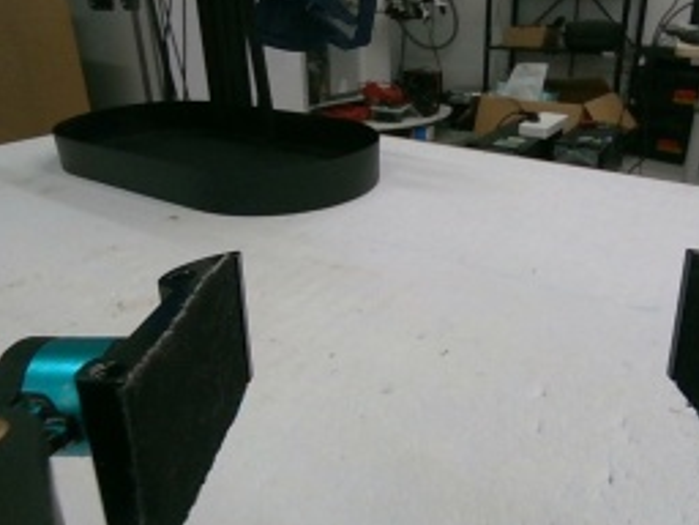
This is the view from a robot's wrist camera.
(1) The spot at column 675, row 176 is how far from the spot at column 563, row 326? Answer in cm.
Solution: 263.6 centimeters or so.
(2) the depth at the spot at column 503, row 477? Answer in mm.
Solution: Around 173 millimeters.
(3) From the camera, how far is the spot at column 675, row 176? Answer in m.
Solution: I'd estimate 2.483 meters.
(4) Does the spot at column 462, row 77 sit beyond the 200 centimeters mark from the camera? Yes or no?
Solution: yes
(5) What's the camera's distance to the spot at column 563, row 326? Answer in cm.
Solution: Close to 24.6 centimeters.
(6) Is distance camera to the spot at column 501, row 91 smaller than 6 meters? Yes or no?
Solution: yes
